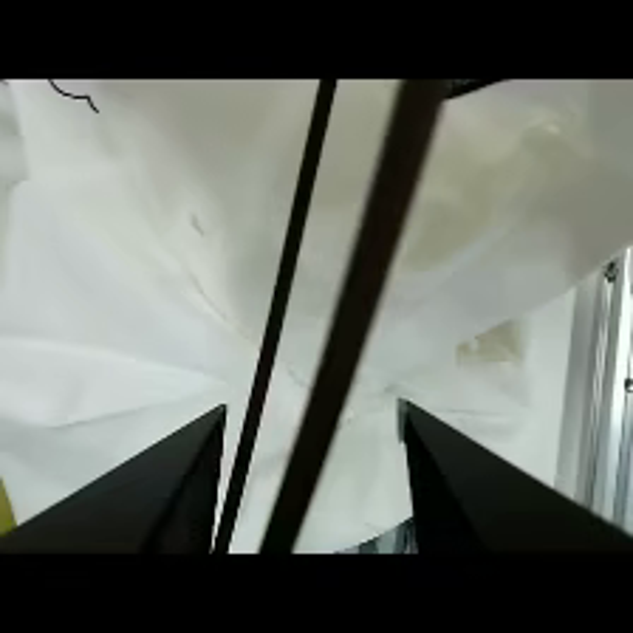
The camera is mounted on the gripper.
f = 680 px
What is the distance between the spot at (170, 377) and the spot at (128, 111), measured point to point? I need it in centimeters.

10.0

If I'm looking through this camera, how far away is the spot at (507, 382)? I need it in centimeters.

28.7

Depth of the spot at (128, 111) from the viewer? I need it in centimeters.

25.1

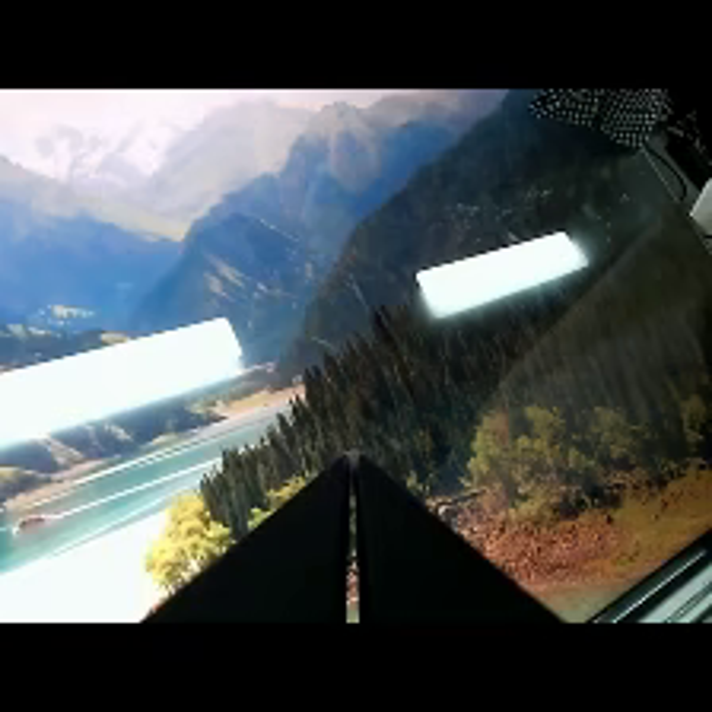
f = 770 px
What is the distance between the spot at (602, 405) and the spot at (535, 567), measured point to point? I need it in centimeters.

22.8

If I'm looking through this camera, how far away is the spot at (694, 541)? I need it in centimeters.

84.6

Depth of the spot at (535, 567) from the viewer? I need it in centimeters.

74.6

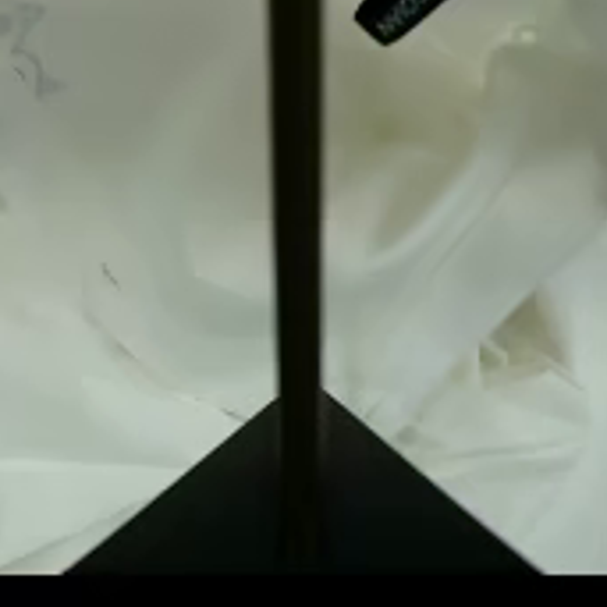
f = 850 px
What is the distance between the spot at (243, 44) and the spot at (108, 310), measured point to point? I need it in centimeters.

9.2

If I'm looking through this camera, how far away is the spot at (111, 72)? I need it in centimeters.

25.4

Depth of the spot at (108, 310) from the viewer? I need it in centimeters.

24.5

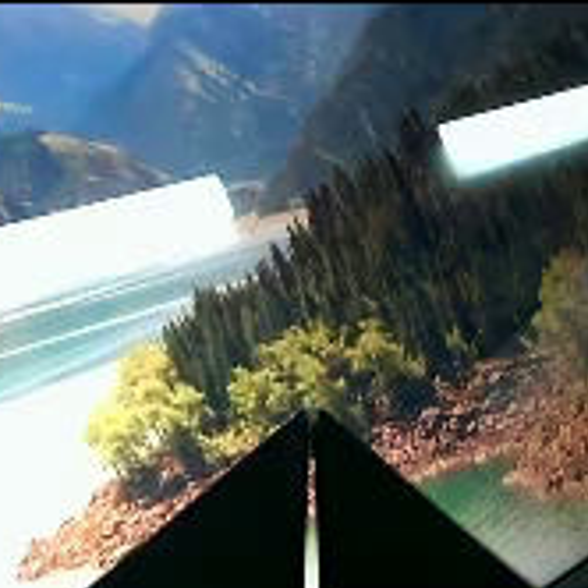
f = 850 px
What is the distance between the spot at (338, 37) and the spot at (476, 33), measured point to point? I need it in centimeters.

14.4

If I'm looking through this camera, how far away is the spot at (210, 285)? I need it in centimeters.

57.2

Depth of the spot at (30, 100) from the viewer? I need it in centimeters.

56.4

